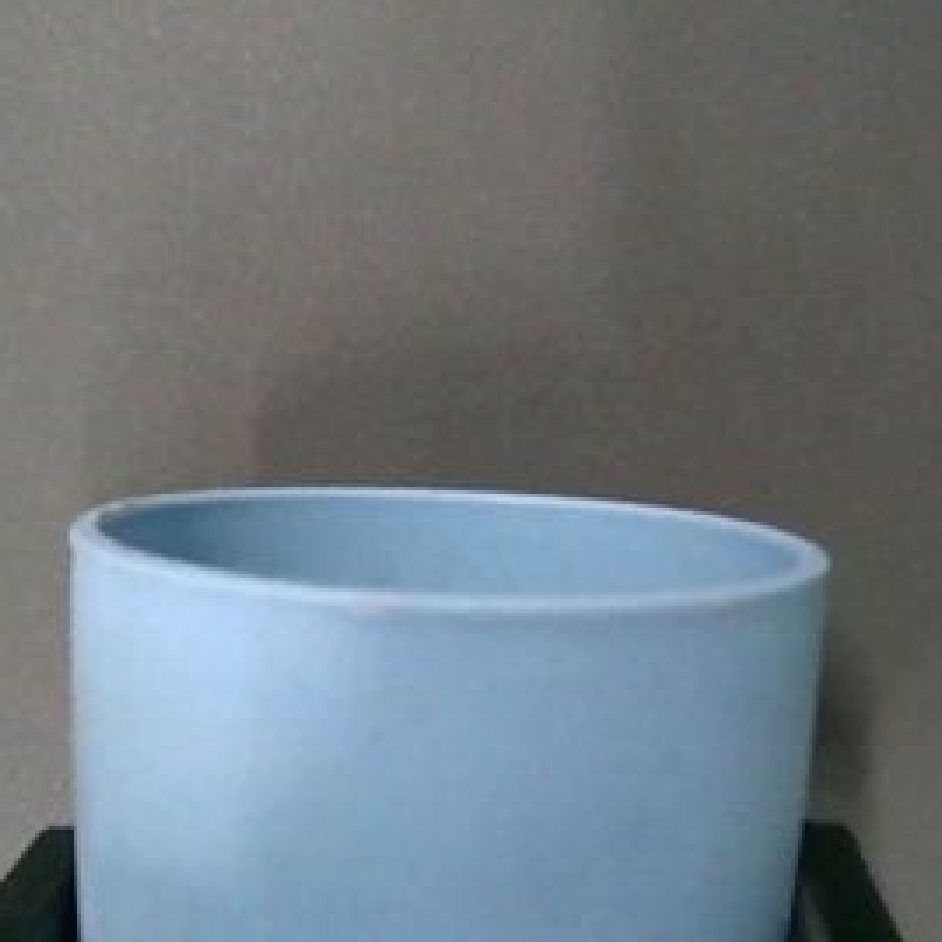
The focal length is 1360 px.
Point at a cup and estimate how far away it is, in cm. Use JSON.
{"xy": [446, 761], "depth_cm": 10.6}
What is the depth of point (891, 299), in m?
0.186
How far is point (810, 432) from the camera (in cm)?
18.5
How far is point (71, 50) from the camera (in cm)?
18.8
